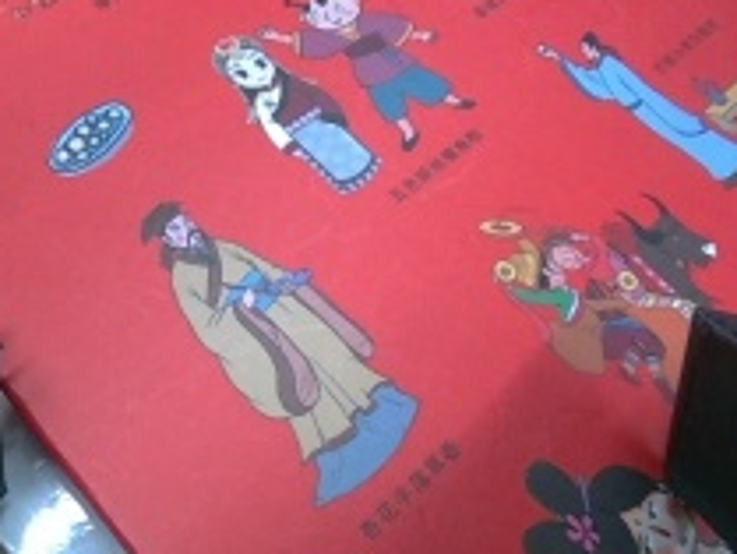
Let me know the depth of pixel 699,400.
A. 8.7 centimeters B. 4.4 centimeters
A
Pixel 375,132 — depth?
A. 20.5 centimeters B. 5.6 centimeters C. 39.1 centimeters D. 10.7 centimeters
D
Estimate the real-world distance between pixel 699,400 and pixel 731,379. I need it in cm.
0.6 centimeters.
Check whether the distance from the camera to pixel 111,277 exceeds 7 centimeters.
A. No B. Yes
B
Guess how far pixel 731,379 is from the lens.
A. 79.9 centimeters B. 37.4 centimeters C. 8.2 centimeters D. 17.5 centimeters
C
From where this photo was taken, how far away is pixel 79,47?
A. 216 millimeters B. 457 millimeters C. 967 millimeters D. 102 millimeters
D
